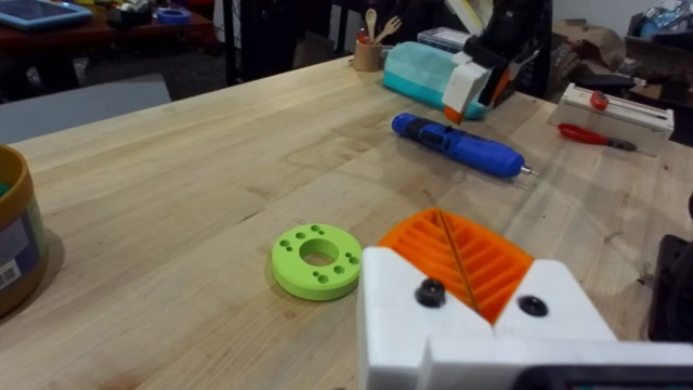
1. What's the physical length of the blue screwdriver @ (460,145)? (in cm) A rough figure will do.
The actual length of the blue screwdriver @ (460,145) is close to 20cm.
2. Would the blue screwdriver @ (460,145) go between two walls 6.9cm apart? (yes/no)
yes
